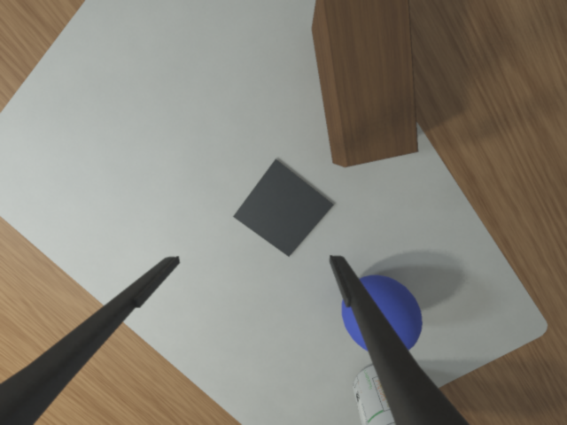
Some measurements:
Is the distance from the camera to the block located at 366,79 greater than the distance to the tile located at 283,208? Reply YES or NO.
NO

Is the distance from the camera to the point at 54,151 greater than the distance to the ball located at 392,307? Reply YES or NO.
YES

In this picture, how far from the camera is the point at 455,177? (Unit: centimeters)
20.5 centimeters

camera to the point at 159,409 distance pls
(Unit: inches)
11.7 inches

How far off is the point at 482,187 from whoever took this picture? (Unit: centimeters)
20.6 centimeters

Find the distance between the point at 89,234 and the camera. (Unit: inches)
9.2 inches

